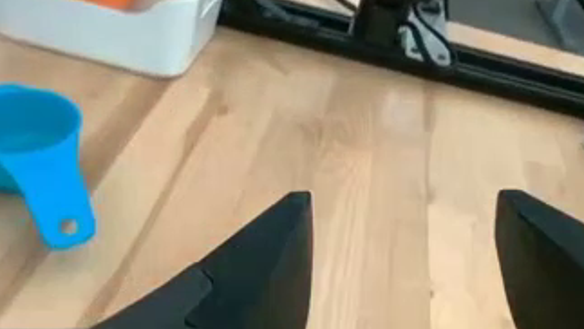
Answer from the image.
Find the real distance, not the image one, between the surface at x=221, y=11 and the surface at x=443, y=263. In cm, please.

35.2 centimeters.

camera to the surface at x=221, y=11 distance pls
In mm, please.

605 millimeters.

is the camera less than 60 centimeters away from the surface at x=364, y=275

Yep.

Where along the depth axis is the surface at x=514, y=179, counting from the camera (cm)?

49.5 centimeters.

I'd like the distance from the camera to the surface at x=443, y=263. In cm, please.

40.3 centimeters.

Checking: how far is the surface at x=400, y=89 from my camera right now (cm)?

58.2 centimeters.

